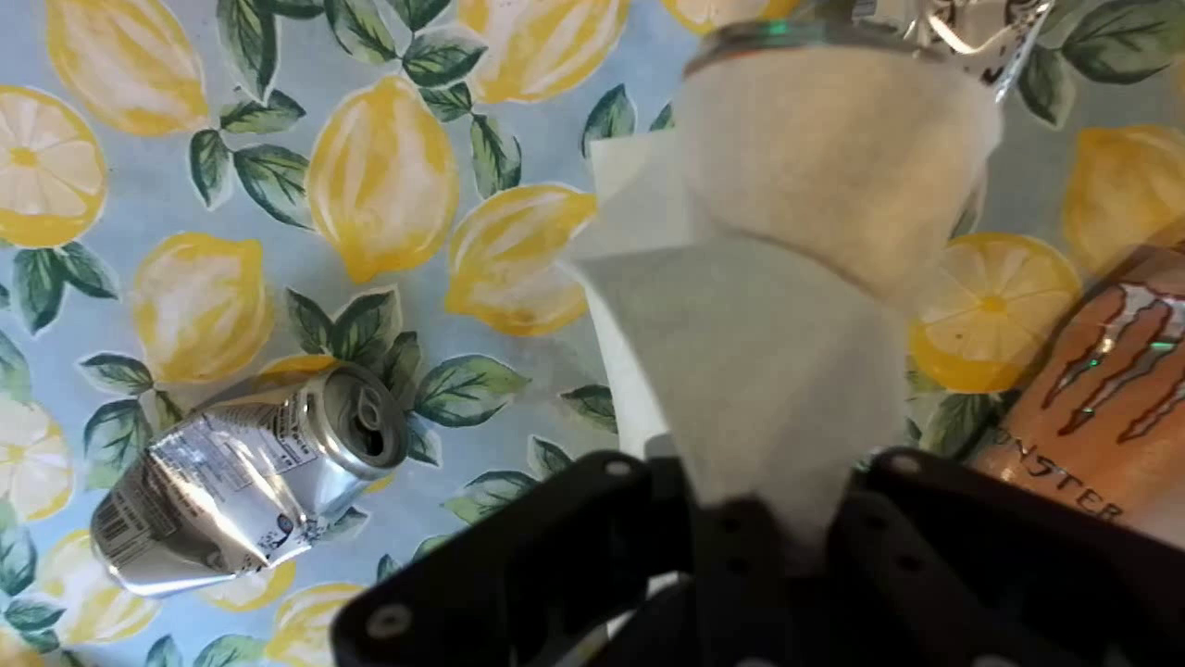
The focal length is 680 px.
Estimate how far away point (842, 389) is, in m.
0.130
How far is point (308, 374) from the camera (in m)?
0.342
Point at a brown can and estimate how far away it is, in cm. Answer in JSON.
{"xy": [1102, 398], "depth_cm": 27.7}
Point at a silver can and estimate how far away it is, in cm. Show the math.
Pixel: (255, 478)
Edges: (114, 578), (383, 384)
Size in the image = √((383 − 114)² + (578 − 384)²) = 332 px
Actual size ≈ 15.1 cm
Distance = focal length × actual size / size in the image = 680 × 15.1 / 332 = 30.9 cm
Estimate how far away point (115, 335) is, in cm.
34.4
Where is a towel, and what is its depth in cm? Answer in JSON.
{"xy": [758, 362], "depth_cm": 13.1}
